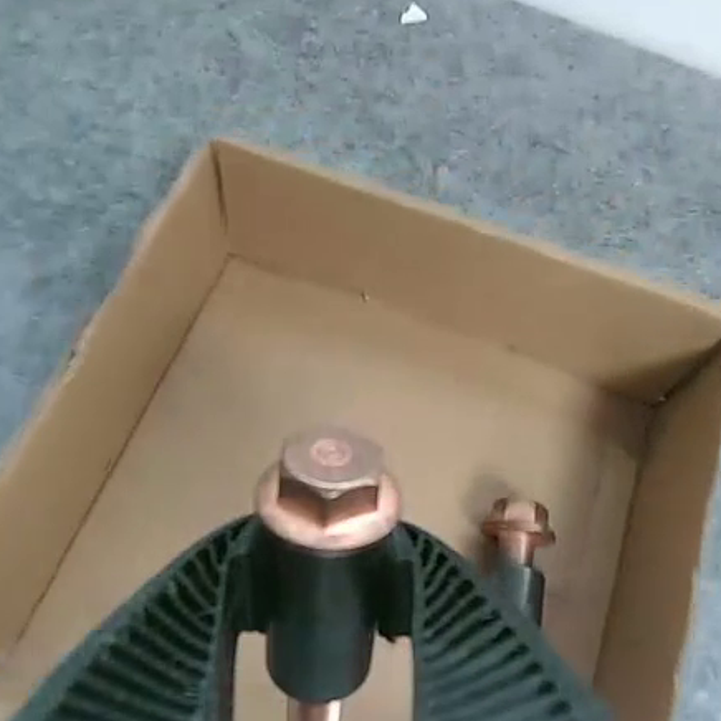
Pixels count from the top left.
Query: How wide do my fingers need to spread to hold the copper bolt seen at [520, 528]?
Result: roughly 0.017m
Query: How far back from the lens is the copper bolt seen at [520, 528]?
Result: roughly 0.203m
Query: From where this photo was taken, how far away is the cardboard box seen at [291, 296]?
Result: roughly 0.248m
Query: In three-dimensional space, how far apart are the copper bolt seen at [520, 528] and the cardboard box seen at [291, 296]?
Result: roughly 0.106m
